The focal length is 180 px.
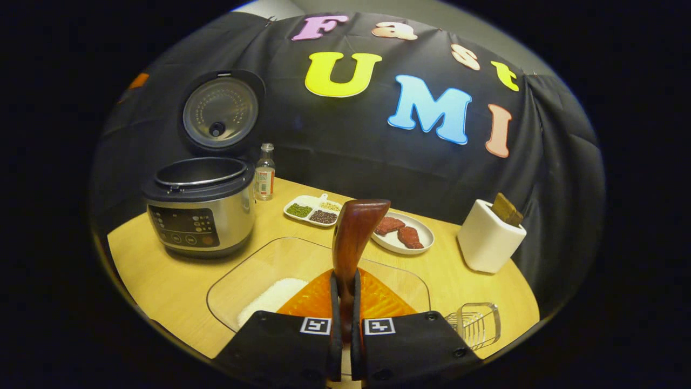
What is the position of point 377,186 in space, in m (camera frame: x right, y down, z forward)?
(0.134, -0.060, 0.761)

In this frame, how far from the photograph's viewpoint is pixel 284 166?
0.794 metres

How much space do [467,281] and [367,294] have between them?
385 millimetres

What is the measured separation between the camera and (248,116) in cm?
29.9

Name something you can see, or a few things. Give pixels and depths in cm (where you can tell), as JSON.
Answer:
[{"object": "curved handle", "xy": [353, 238], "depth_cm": 9.9}, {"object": "small wire chopstick holder", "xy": [478, 321]}, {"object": "pale wooden table", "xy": [161, 280]}]

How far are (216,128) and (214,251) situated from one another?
1.032 ft

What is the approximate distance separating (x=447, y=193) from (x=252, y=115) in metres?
0.812

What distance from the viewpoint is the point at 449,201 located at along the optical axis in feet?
2.361

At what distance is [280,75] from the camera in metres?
0.581

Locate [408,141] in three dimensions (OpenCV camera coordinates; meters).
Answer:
(0.256, -0.271, 0.661)

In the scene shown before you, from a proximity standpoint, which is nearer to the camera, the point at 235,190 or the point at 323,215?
the point at 235,190

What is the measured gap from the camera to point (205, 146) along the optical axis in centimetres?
29.4

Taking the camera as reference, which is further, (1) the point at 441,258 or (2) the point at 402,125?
(2) the point at 402,125

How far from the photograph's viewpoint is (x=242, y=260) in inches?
10.57

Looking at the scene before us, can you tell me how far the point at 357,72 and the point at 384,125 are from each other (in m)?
0.309

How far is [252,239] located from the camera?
336 mm

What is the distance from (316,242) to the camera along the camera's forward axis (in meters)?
0.387

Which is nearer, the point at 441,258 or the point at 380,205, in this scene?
the point at 380,205
